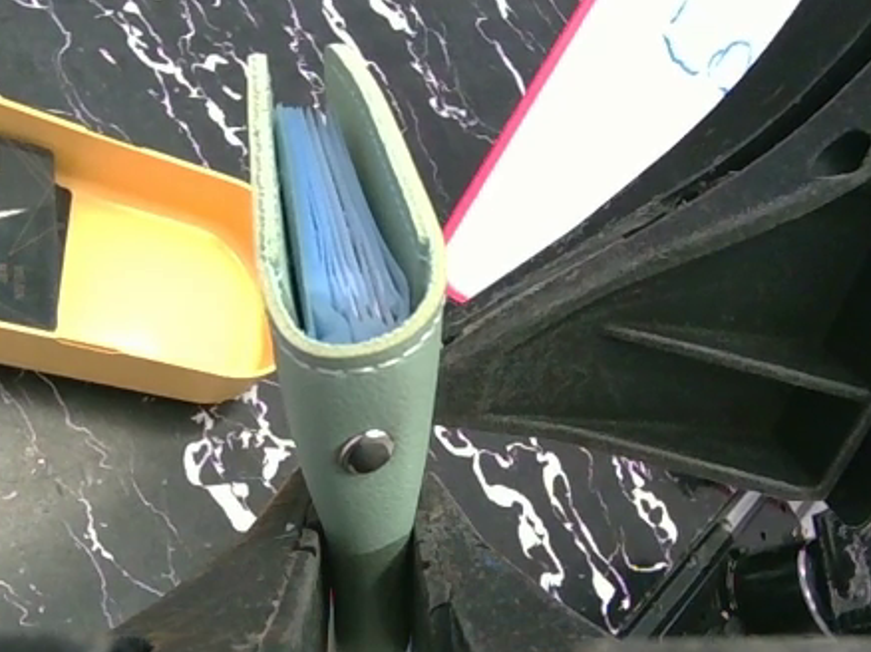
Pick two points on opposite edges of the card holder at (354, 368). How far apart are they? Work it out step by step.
Actual size: about 1.7 cm
Opposite edges: (287, 412), (435, 391)
Size in pixels = sqrt((435 - 287)^2 + (412 - 391)^2) = 149 px
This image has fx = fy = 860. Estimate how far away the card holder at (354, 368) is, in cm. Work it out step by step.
Distance = focal length * actual size / size in pixels = 860 * 1.7 / 149 = 9.8 cm
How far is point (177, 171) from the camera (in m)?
0.39
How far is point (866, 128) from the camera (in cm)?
13.0
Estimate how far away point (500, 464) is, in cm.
49.5
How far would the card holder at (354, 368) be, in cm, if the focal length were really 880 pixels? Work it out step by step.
Distance = focal length * actual size / size in pixels = 880 * 1.7 / 149 = 10.0 cm
